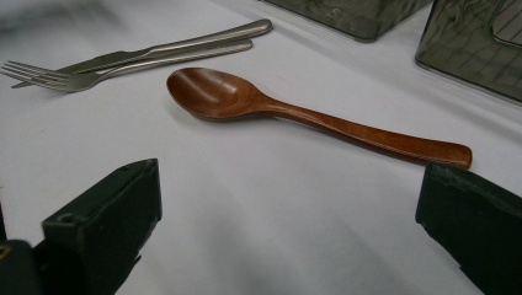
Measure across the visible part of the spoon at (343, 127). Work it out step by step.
Physical size ≈ 17.6 cm
Opposite edges: (166, 83), (471, 159)
Apparent size = √((471 - 166)² + (159 - 83)²) = 314 px
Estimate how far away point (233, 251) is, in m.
0.120
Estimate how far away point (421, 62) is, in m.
0.181
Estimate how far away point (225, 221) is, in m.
0.130
